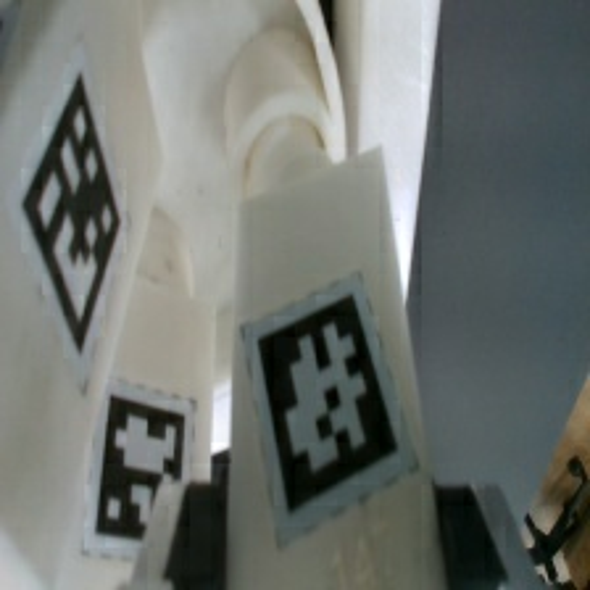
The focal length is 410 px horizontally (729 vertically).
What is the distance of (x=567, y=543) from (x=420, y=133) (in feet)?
7.665

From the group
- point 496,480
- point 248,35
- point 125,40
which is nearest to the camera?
point 125,40

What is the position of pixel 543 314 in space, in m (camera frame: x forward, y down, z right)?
(0.236, 0.008, 0.138)

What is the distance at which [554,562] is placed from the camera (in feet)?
6.487

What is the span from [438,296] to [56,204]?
0.175 metres

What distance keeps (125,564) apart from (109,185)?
0.177ft

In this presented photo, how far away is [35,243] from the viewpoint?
69 millimetres

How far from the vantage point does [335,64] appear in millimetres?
119

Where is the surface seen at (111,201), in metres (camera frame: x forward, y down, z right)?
(0.093, -0.011, -0.042)

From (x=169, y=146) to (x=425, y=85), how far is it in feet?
0.262

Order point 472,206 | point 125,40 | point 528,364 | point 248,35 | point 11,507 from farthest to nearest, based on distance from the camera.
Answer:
point 528,364
point 472,206
point 248,35
point 125,40
point 11,507

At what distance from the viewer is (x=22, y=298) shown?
66mm

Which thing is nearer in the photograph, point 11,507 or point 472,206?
point 11,507

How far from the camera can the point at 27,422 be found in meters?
0.066

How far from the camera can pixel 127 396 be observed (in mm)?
118

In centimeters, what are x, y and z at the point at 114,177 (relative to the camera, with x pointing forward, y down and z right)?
(9.4, -1.4, -4.2)

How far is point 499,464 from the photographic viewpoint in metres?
0.311

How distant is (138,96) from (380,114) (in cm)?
6.5

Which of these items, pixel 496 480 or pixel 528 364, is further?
pixel 496 480

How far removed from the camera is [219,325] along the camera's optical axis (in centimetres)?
16.6

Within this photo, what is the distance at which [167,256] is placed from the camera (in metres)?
0.139

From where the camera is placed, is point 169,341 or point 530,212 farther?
point 530,212

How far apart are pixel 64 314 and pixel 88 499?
4.1 cm
